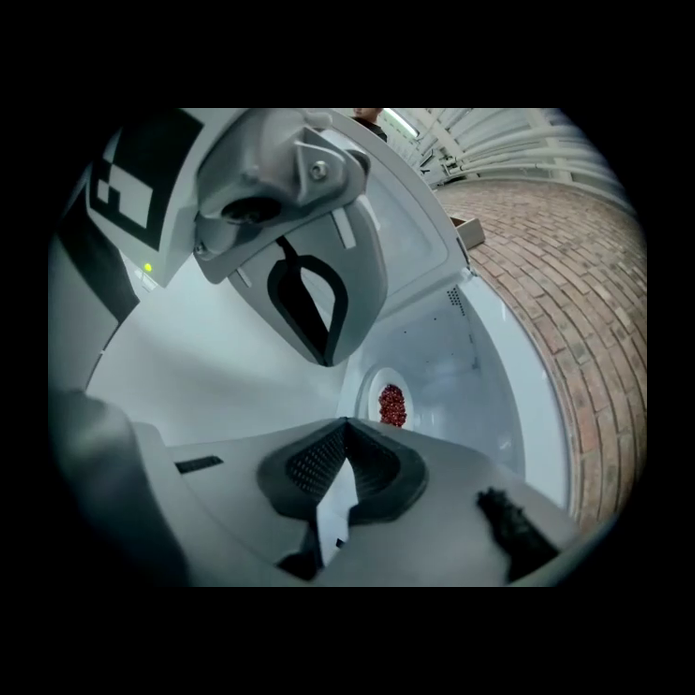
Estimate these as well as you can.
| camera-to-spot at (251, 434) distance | 4.9 inches |
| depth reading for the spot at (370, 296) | 3.3 inches |
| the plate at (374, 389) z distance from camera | 8.1 inches |
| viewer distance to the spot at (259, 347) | 6.6 inches |
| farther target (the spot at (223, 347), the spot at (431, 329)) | the spot at (431, 329) |
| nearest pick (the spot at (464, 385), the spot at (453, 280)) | the spot at (453, 280) |
